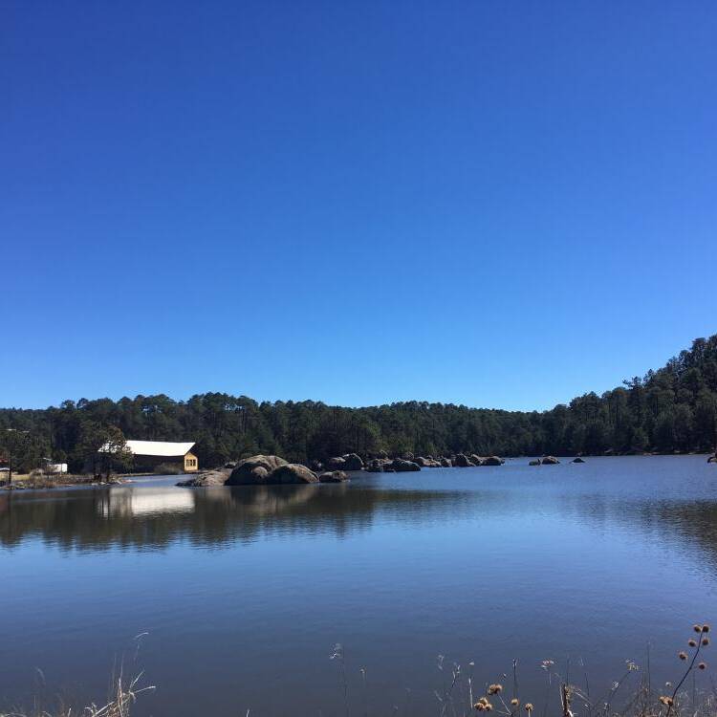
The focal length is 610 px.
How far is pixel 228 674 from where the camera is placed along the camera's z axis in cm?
1201

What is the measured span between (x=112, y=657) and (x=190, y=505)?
38.3m

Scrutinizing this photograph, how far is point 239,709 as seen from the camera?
34.1 ft

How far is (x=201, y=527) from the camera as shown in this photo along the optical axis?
114 ft

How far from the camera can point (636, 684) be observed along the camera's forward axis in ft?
35.3

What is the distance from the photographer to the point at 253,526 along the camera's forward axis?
3488cm

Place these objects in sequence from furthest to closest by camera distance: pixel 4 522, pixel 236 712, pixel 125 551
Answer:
pixel 4 522 > pixel 125 551 > pixel 236 712

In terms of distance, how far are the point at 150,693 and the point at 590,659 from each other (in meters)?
8.42

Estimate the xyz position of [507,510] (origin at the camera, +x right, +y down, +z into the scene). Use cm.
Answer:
(944, 969, 3906)

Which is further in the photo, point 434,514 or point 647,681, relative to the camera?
point 434,514

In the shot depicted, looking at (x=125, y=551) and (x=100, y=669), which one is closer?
(x=100, y=669)

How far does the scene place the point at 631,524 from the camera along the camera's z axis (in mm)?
30750

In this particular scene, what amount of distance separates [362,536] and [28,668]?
18.4 meters

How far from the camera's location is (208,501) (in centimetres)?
5375

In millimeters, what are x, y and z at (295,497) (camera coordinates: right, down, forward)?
(-5646, 12541, 55438)

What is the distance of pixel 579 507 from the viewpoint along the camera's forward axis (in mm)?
39938

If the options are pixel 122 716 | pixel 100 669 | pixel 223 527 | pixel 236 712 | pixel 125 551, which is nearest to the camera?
pixel 122 716

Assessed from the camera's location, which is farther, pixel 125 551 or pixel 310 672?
pixel 125 551

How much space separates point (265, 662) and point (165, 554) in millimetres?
15285

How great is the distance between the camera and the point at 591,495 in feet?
157

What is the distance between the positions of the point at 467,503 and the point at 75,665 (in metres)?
35.6

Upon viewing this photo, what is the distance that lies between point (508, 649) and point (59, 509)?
45.6m

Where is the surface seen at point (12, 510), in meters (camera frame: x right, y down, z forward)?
(-28.26, 12.39, 50.28)
